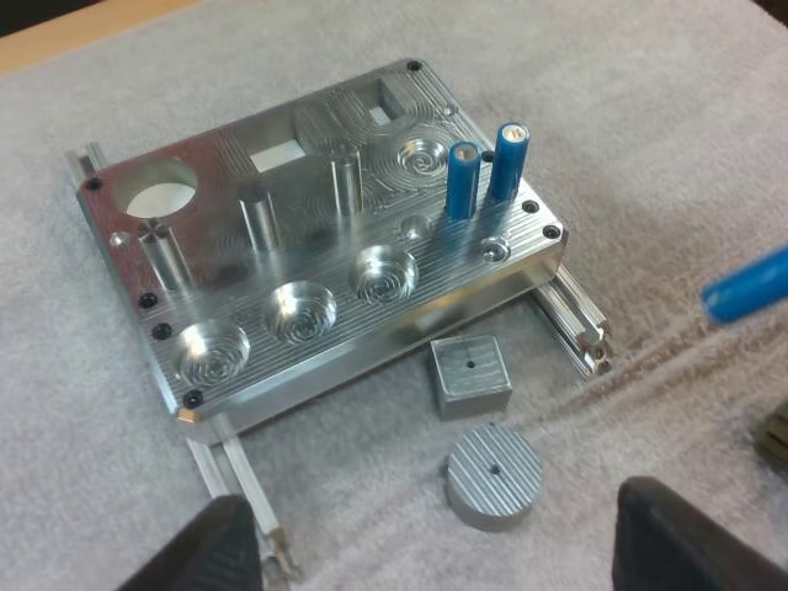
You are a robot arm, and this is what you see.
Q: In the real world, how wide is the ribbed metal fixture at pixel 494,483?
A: 4.8 cm.
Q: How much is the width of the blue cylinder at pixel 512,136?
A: 1.7 cm.
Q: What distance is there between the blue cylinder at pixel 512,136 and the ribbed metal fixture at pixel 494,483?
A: 18.9 cm.
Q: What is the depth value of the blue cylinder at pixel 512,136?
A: 41.7 cm.
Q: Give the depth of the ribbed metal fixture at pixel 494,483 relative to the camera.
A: 39.1 cm.
